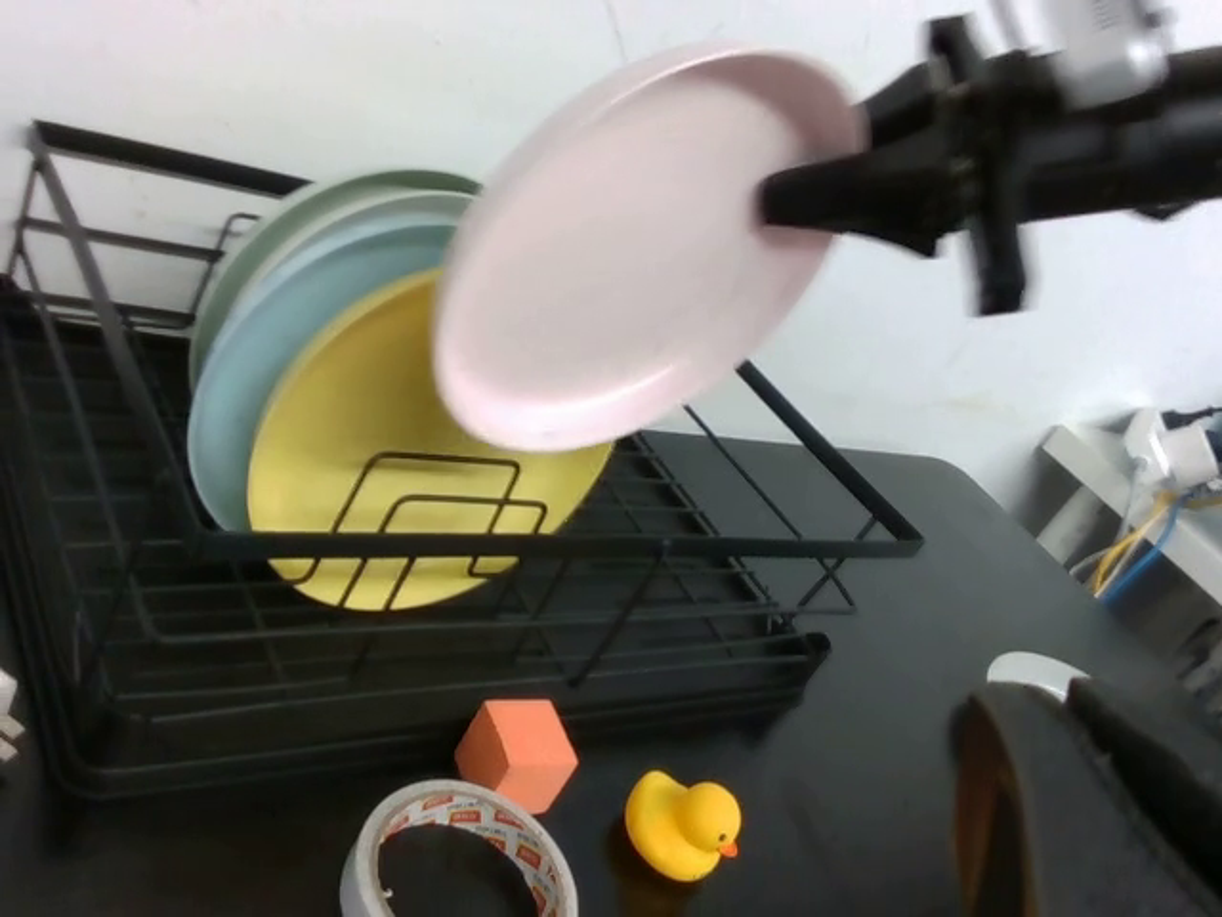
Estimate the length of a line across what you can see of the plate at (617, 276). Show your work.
Physical span ≈ 19.6 cm
Opposite edges: (462, 424), (818, 67)
Apparent span = √((818 - 462)² + (424 - 67)²) = 504 px
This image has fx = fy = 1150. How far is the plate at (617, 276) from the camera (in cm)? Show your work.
Distance = focal length × physical span / apparent span = 1150 × 19.6 / 504 = 44.7 cm
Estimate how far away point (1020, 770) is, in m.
0.092
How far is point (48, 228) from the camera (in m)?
0.616
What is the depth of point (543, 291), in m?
0.460
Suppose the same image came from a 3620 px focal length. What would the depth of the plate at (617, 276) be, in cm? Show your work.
Distance = focal length × physical span / apparent span = 3620 × 19.6 / 504 = 140.8 cm
